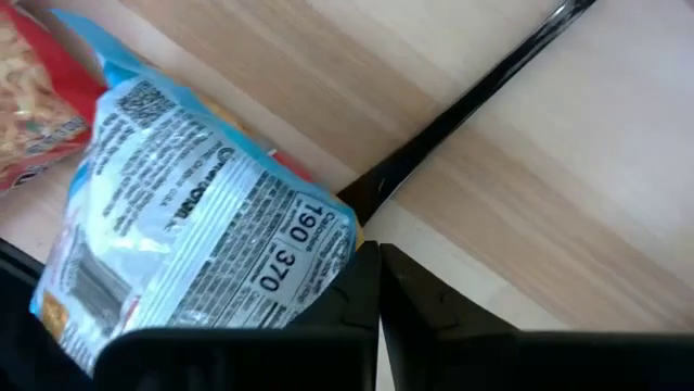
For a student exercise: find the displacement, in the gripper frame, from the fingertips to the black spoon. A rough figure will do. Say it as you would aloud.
left zero centimetres, then up two centimetres, then forward two centimetres
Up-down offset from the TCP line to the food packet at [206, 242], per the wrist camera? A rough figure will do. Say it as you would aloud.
up one centimetre
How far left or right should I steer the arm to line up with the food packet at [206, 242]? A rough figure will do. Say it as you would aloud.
left five centimetres
